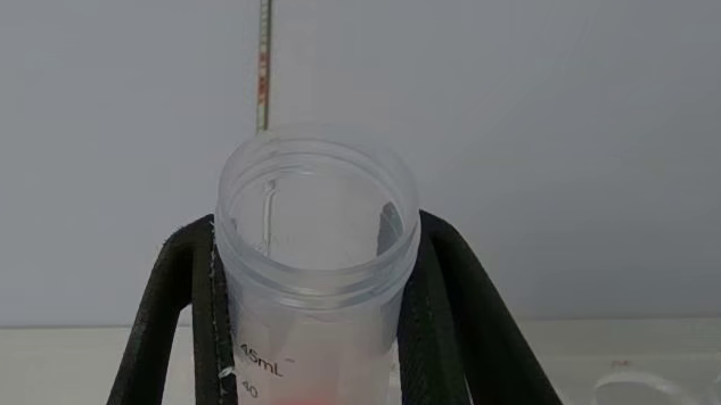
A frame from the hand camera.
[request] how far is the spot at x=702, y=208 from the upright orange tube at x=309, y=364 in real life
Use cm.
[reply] 27.5 cm
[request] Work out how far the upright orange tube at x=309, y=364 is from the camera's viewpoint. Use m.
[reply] Around 0.114 m.
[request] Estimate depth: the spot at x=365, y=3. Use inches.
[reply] Roughly 10.4 in from the viewpoint.
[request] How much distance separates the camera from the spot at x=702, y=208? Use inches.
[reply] About 13.5 in from the camera.
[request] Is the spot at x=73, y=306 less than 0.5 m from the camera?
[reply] Yes.
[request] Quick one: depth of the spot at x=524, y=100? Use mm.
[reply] Somewhere near 297 mm.
